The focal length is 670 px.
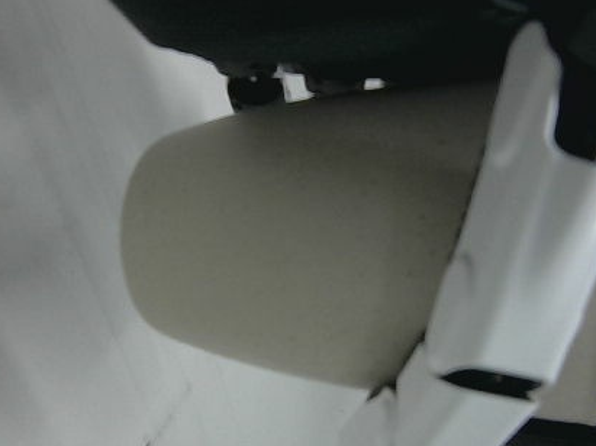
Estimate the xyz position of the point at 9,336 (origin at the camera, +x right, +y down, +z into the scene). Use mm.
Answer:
(-91, 36, 217)

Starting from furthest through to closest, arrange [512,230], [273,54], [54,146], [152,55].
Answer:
[152,55]
[54,146]
[273,54]
[512,230]

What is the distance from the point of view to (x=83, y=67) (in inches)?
9.33

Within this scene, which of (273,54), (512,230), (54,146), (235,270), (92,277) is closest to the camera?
(512,230)

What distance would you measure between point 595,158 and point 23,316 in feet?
0.64

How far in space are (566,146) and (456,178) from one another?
0.04m

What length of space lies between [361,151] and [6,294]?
0.14m

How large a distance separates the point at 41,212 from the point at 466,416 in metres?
0.17

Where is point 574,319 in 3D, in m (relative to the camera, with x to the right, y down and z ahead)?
(0.037, 0.013, 0.086)

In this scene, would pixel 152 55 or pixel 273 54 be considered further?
pixel 152 55

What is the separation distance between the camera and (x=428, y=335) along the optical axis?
10.0cm

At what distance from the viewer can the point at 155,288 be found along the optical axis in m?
0.14

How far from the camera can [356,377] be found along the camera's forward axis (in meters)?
0.13

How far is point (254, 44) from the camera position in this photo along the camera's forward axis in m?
0.10

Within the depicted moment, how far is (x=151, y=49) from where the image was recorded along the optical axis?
271 millimetres

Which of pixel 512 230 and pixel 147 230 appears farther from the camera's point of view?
pixel 147 230

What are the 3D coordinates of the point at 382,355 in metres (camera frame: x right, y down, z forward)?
(0.015, 0.024, 0.120)

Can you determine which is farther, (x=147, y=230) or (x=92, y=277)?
(x=92, y=277)

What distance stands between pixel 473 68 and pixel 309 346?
0.06 metres

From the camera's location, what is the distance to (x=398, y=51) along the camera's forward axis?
3.90 inches

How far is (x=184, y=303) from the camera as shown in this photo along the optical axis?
0.14 m

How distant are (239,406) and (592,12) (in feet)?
1.11

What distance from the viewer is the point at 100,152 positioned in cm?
25.0
